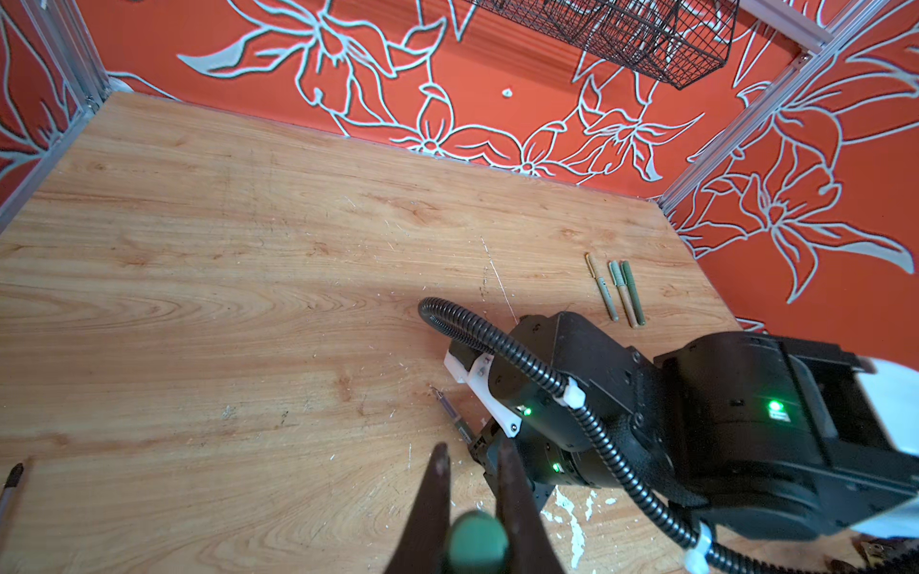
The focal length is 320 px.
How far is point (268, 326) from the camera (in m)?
0.352
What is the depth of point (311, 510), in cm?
27.9
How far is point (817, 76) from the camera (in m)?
0.640
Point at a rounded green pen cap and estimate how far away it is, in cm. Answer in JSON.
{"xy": [476, 539], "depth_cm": 6.3}
